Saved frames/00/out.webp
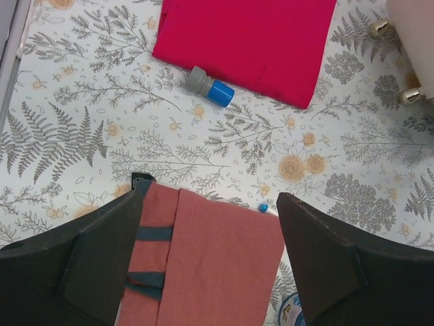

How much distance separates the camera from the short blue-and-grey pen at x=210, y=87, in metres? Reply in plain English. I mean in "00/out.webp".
Somewhere near 0.351 metres.
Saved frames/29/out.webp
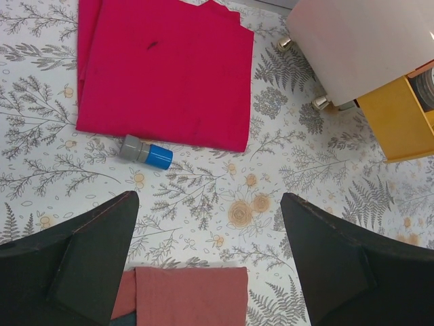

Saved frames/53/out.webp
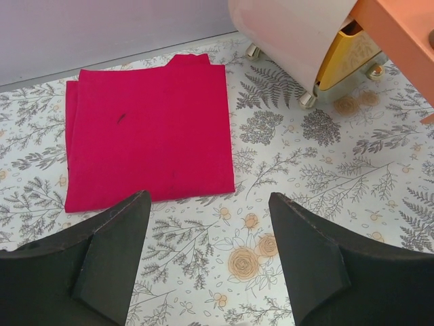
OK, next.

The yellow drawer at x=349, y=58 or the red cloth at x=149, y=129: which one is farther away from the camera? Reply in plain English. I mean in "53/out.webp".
The red cloth is further.
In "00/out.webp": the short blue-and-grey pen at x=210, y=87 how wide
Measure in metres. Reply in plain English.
It's about 0.027 metres across.
